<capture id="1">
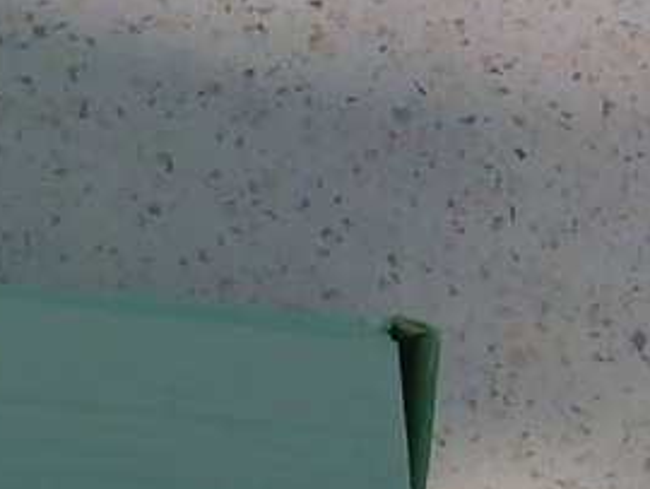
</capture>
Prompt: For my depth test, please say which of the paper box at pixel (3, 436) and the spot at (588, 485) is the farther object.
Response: spot at (588, 485)

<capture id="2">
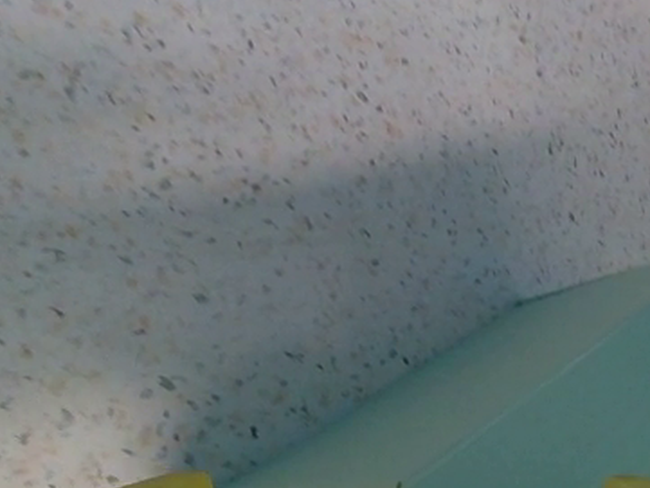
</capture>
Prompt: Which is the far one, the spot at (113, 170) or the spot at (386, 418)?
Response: spot at (113, 170)

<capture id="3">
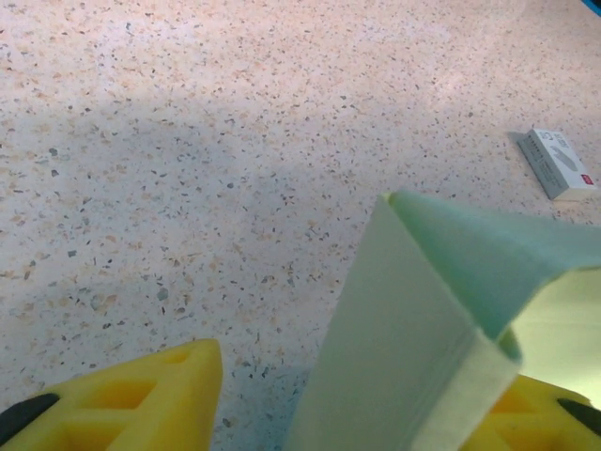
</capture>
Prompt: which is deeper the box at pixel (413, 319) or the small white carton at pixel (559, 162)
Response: small white carton

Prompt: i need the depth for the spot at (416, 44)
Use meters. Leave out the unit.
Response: 0.311

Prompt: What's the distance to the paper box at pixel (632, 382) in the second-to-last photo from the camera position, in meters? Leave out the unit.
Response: 0.134

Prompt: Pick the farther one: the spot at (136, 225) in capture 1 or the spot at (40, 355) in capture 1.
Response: spot at (136, 225) in capture 1

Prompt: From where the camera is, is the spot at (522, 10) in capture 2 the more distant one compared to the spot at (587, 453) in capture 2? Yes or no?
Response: Yes.

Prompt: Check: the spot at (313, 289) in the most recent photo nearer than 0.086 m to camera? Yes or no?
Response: No.

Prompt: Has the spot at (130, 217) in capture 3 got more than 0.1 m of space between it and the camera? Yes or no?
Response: Yes.

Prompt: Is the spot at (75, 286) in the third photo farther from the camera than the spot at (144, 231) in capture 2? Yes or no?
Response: No.

